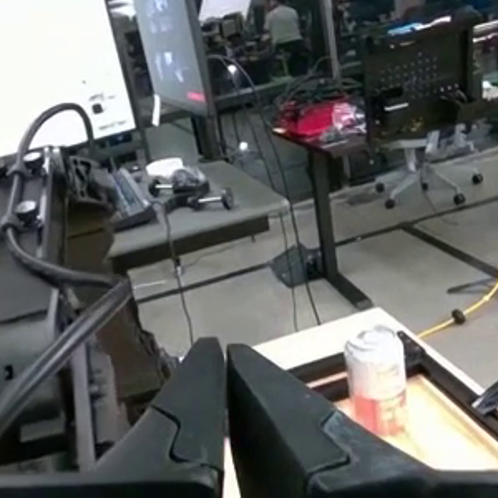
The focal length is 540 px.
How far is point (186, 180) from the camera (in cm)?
127.4
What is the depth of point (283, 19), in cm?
346.8
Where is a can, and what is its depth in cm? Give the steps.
Location: (375, 359)
Opposite edges: (350, 385), (406, 379)
Size in pixels = √((406 - 350)² + (385 - 379)²) = 56 px
Actual size ≈ 6.3 cm
Distance = focal length · actual size / size in pixels = 540 · 6.3 / 56 = 60.8 cm
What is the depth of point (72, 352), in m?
0.21
